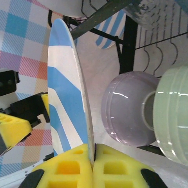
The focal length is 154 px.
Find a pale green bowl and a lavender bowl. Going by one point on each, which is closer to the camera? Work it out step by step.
Pale green bowl: pixel (185, 113), depth ≈ 17.0 cm
Lavender bowl: pixel (126, 113), depth ≈ 25.9 cm
Compare the depths: 17.0 < 25.9
Answer: pale green bowl
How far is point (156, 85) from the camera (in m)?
0.275
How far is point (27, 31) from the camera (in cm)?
73.6
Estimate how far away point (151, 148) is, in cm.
35.9
